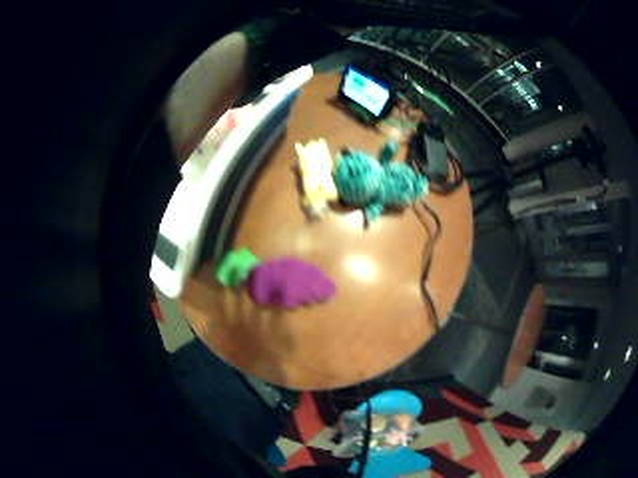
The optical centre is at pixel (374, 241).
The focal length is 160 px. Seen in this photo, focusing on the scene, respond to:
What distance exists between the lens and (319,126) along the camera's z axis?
252mm

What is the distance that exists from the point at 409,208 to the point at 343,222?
0.405ft

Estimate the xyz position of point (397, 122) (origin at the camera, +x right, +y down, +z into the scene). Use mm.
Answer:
(55, -274, 309)

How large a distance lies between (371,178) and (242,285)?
0.249 meters

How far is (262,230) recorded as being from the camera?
209mm

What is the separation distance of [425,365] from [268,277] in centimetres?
188.1

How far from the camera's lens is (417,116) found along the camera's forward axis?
0.335 m

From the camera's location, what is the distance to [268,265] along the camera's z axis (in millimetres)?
197

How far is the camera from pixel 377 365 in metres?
0.240

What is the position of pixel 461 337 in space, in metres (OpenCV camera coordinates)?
(1.042, 1.153, 1.537)

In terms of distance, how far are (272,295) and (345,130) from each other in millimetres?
315

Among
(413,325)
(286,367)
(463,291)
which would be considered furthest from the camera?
(463,291)

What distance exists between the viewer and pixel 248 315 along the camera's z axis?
0.607 feet

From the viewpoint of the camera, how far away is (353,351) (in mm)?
232

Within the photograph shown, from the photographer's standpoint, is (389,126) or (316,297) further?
(389,126)

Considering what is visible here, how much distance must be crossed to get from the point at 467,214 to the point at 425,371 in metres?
1.838

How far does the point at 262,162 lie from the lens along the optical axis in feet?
0.702

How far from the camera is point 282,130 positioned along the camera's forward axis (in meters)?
0.221

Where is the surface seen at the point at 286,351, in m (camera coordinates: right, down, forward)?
(-0.141, 0.177, 0.196)

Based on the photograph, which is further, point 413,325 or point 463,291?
point 463,291

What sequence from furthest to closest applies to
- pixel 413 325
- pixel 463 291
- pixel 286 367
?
pixel 463 291
pixel 413 325
pixel 286 367

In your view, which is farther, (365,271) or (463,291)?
(463,291)

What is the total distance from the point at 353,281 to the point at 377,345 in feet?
0.408
